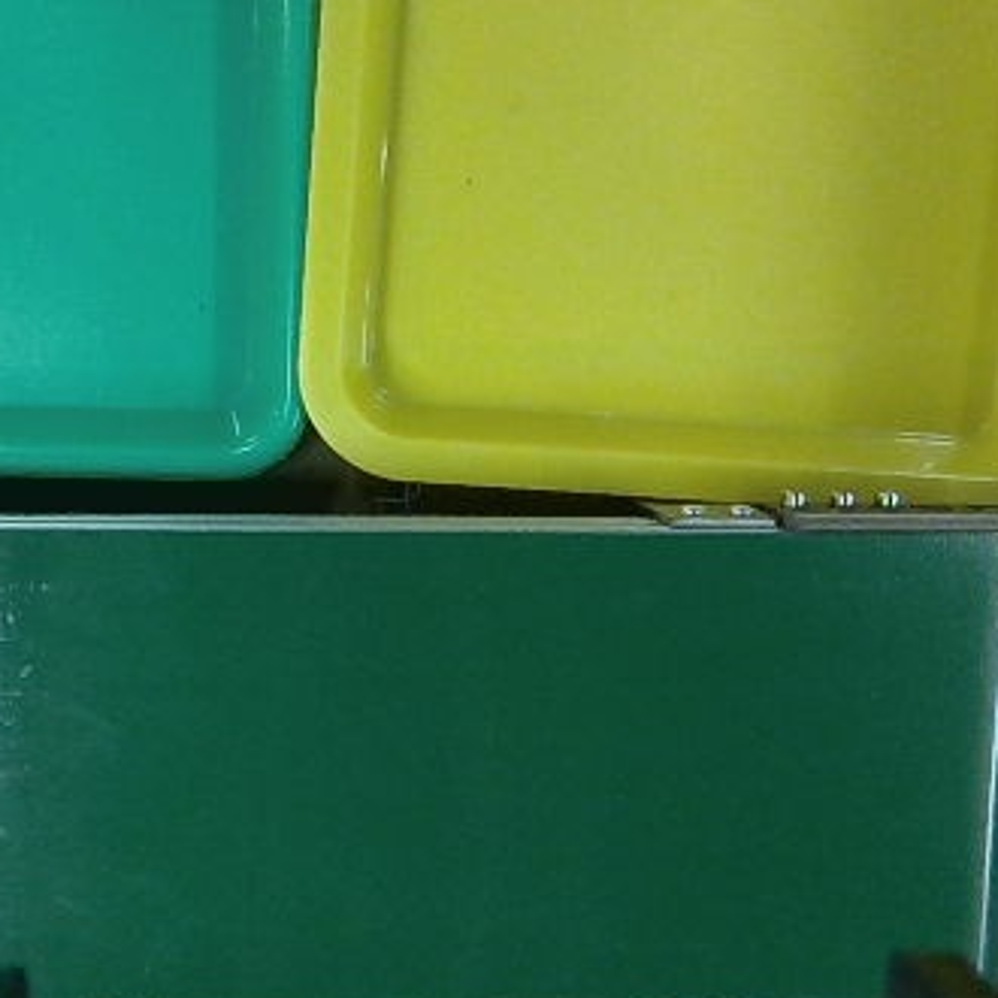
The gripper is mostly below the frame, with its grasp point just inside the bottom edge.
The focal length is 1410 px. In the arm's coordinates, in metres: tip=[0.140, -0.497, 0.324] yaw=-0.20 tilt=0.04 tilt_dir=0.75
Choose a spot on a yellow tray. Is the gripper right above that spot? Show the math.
Yellow tray: at (739, 68)
Spot straight below the gripper: (370, 606)
Gap right in the image ≈ 0.127 m
Gap up in the image ≈ 0.168 m
Image right, in the arm's axes = (cos(yaw), sin(yaw)) = (cos(-0.20), sin(-0.20)) = (0.980, -0.199)
Image up, in the arm's axes = (-sin(yaw), cos(yaw)) = (0.199, 0.980)
Move = gap right * image right + gap up * image up = 0.127 * (0.980, -0.199) + 0.168 * (0.199, 0.980) = (0.158, 0.139) m
New position = tip + move = (0.140, -0.497) + (0.158, 0.139) = (0.298, -0.358) m
Length of the move = sqrt(0.158^2 + 0.139^2) = 0.210 m
Lined up (within 0.02 m)? 0.210 >= 0.02, so no
